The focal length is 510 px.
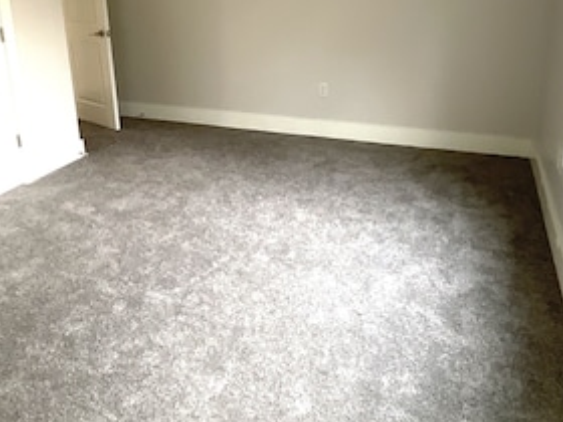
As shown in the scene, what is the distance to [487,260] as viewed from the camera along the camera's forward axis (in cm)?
267

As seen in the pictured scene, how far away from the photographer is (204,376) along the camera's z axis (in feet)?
6.55

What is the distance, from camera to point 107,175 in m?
3.65

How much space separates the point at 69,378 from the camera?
198cm

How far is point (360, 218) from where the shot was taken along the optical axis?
10.1 feet

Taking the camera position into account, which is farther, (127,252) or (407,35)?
(407,35)

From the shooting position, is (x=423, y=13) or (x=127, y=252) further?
(x=423, y=13)

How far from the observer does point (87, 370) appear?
79.5 inches

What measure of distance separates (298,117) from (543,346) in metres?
2.79

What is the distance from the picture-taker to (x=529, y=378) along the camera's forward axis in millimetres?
1988

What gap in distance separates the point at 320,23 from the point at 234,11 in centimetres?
79

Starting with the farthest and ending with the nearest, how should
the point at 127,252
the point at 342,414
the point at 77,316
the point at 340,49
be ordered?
the point at 340,49, the point at 127,252, the point at 77,316, the point at 342,414

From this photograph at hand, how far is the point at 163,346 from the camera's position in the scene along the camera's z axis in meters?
2.13

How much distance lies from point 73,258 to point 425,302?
1753 mm

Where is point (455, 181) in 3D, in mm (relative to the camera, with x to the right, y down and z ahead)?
(1168, -231, 3508)

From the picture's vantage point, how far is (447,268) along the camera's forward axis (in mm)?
2609

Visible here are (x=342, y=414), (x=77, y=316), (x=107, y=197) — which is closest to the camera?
(x=342, y=414)

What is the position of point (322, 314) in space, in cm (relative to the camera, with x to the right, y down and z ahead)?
(17, 42, 232)

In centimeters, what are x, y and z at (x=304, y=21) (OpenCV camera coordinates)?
(19, -159, 399)

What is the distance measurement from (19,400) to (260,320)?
93 cm

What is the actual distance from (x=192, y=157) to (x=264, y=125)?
897mm

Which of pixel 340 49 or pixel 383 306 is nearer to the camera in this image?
pixel 383 306

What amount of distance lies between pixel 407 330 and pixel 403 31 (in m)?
2.47
